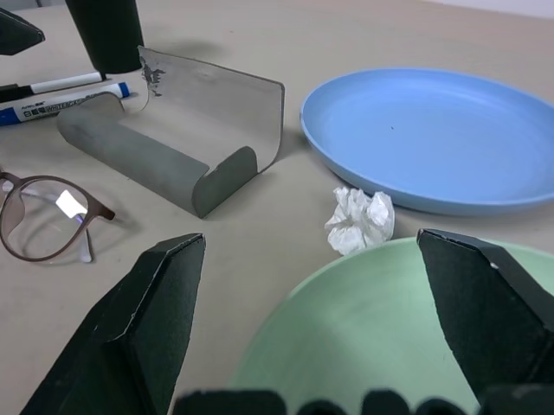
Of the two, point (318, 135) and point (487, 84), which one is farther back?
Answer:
Point (487, 84)
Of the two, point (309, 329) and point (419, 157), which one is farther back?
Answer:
Point (419, 157)
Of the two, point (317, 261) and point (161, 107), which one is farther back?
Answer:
Point (161, 107)
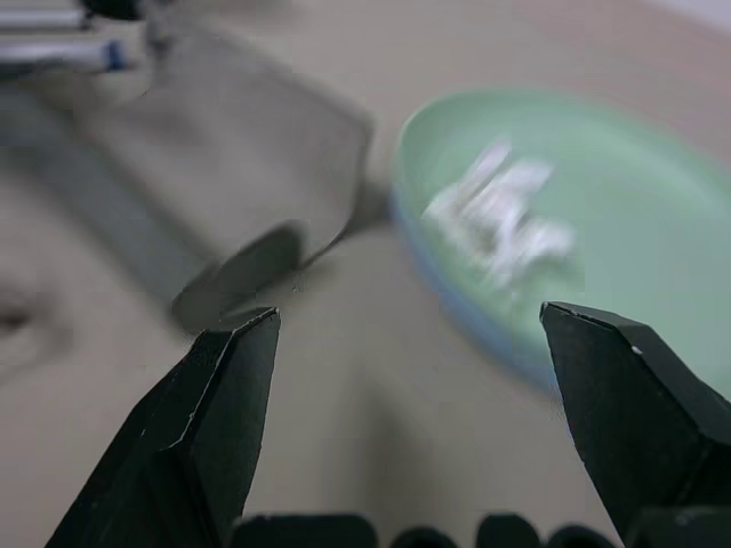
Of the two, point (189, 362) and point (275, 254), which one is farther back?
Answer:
Point (275, 254)
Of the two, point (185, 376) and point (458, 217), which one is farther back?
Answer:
Point (458, 217)
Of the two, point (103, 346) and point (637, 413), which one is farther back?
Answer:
Point (103, 346)
